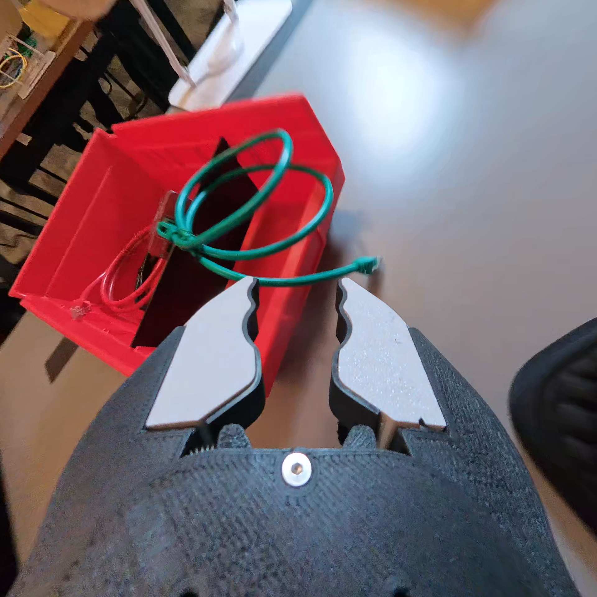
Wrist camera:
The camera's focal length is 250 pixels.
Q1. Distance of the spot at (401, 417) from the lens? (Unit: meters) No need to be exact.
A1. 0.06 meters.

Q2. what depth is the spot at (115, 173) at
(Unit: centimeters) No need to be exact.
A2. The camera is 31 centimeters from the spot at (115, 173).

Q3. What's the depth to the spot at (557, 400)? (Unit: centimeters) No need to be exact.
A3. Maybe 14 centimeters.

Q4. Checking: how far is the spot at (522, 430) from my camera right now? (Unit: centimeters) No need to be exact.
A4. Around 15 centimeters.

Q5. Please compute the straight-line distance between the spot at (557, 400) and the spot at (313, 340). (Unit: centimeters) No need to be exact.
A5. Estimated: 16 centimeters.

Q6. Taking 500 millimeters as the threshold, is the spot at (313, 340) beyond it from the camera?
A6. no

